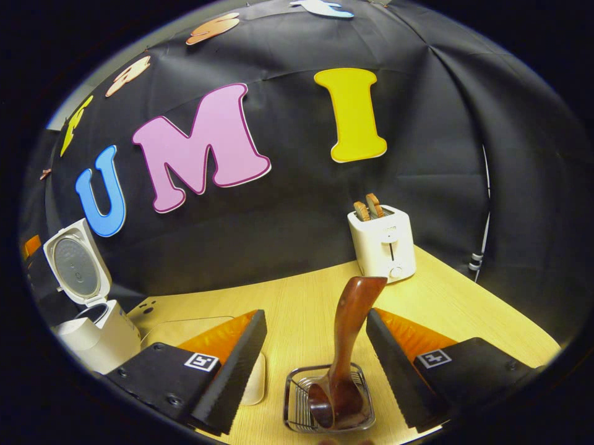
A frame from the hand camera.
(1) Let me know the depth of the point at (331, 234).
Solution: 56.7 centimetres
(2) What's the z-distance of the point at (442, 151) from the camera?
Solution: 41.3 centimetres
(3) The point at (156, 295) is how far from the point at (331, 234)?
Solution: 78.7 centimetres
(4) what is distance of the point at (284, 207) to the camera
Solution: 52.0 centimetres
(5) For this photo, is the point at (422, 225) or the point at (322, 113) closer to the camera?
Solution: the point at (322, 113)
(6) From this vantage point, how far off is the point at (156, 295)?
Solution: 65.2 centimetres
